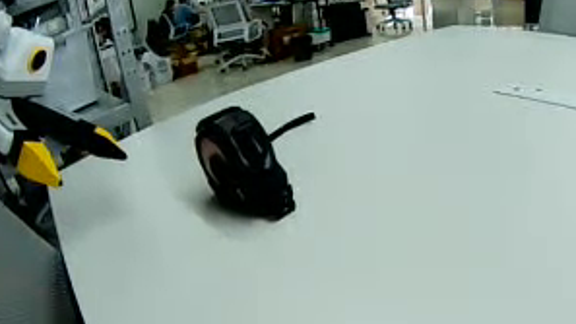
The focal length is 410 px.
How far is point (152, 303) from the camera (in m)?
0.262
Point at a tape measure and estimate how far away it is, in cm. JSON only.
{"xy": [245, 162], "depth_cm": 32.6}
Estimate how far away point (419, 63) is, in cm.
76.2
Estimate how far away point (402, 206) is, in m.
0.333
